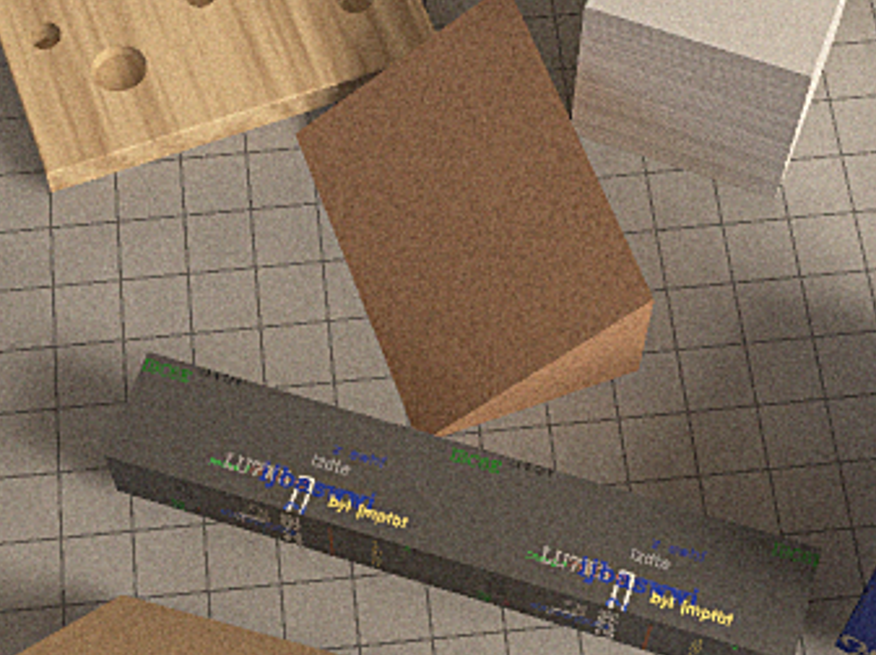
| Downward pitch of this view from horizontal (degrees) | 63° |
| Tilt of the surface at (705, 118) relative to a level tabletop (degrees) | 90° |
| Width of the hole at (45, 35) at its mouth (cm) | 0.9 centimetres |
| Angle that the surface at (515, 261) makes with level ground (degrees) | 33° |
